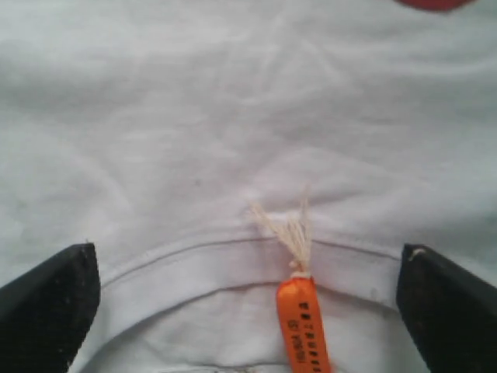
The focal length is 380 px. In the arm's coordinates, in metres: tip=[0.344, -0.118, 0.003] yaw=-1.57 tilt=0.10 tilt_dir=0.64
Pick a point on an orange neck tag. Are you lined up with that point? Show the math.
Orange neck tag: at (301, 326)
Spot straight below the gripper: (254, 241)
Offset right in the picture ~ 0.016 m
Offset up in the picture ~ -0.018 m
Picture right, in the arm's axes = (cos(yaw), sin(yaw)) = (cos(-1.57), sin(-1.57)) = (0.001, -1.000)
Picture up, in the arm's axes = (-sin(yaw), cos(yaw)) = (1.000, 0.001)
Move = offset right * picture right + offset up * picture up = 0.016 * (0.001, -1.000) + (-0.018) * (1.000, 0.001) = (-0.018, -0.016) m
Target = tip + move = (0.344, -0.118) + (-0.018, -0.016) = (0.326, -0.134) m
Distance to move = sqrt((-0.018)**2 + (-0.016)**2) = 0.024 m
Lined up (within 0.02 m)? 0.024 >= 0.02, so no
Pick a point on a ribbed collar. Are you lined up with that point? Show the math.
Ribbed collar: at (193, 269)
Spot straight below the gripper: (254, 241)
Offset right in the picture ~ -0.023 m
Offset up in the picture ~ -0.012 m
Picture right, in the arm's axes = (cos(yaw), sin(yaw)) = (cos(-1.57), sin(-1.57)) = (0.001, -1.000)
Picture up, in the arm's axes = (-sin(yaw), cos(yaw)) = (1.000, 0.001)
Move = offset right * picture right + offset up * picture up = -0.023 * (0.001, -1.000) + (-0.012) * (1.000, 0.001) = (-0.012, 0.023) m
Target = tip + move = (0.344, -0.118) + (-0.012, 0.023) = (0.332, -0.095) m
Distance to move = sqrt((-0.012)**2 + 0.023**2) = 0.026 m
Lined up (within 0.02 m)? 0.026 >= 0.02, so no
